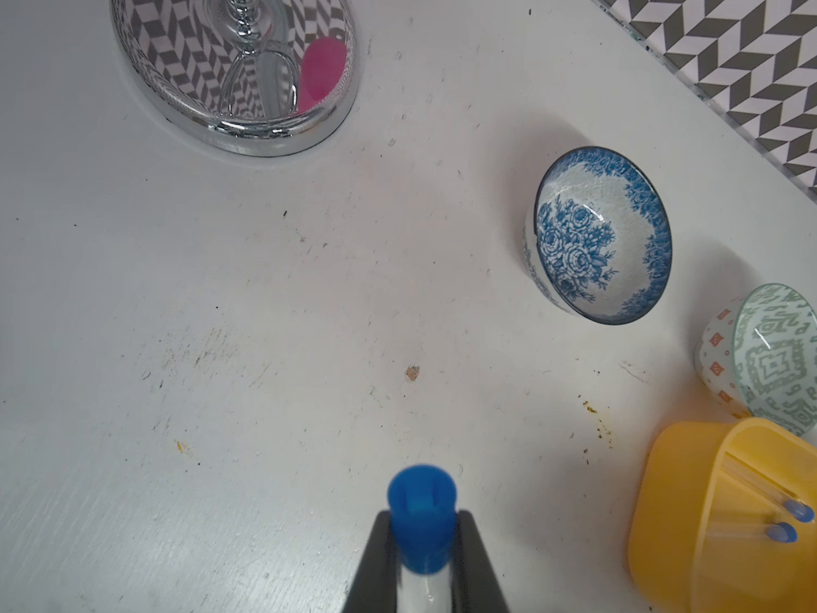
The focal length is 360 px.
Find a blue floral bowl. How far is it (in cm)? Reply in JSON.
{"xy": [598, 225], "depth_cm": 29.9}
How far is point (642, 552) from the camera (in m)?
0.28
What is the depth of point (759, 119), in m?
0.40
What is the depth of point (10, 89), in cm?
22.0
